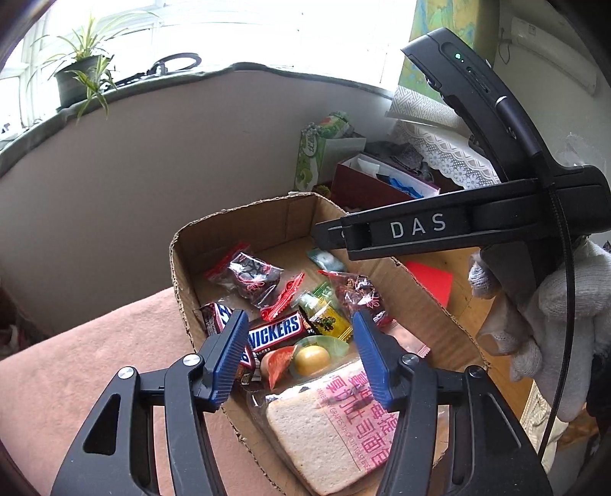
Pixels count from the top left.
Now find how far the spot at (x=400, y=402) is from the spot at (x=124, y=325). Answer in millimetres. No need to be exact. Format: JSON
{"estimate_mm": 240}
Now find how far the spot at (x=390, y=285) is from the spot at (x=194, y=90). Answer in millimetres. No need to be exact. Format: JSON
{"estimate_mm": 569}
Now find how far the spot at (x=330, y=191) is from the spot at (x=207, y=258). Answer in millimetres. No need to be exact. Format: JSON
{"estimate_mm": 555}
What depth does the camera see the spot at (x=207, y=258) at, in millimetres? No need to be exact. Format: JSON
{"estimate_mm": 229}
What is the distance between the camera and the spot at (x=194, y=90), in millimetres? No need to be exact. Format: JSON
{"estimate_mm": 412}
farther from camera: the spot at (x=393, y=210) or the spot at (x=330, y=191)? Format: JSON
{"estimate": "spot at (x=330, y=191)"}
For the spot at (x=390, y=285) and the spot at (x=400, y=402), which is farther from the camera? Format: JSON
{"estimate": "spot at (x=390, y=285)"}
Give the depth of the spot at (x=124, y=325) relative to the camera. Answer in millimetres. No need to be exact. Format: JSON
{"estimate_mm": 178}
